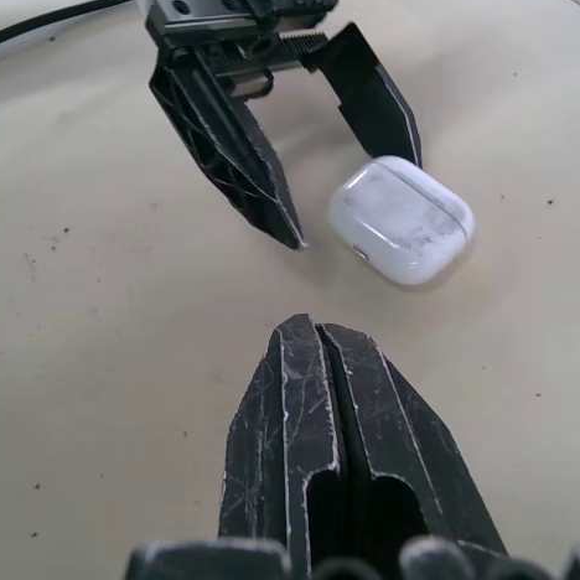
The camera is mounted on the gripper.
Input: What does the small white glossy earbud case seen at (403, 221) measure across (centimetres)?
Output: 5.1 cm
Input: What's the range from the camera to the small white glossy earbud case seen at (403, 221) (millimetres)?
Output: 187 mm
